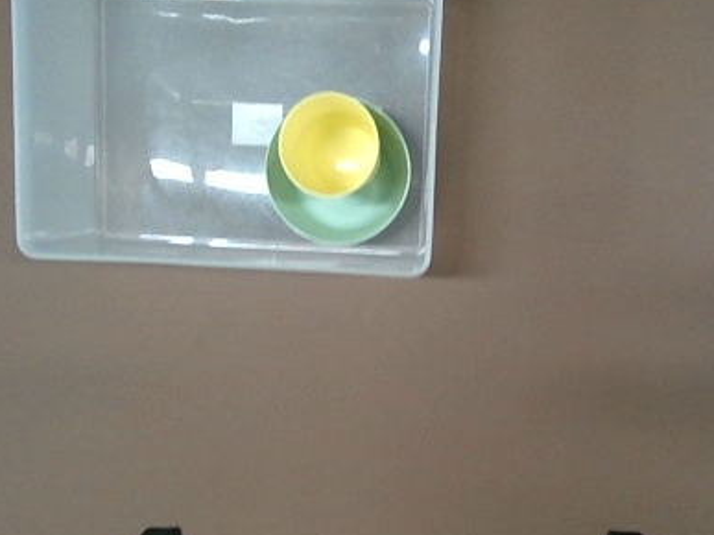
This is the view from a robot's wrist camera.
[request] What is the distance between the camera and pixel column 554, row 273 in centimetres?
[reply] 61
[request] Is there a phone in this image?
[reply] no
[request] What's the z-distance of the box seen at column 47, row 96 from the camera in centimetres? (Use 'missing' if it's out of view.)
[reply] 61
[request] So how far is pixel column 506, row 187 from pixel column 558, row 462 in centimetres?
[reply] 25
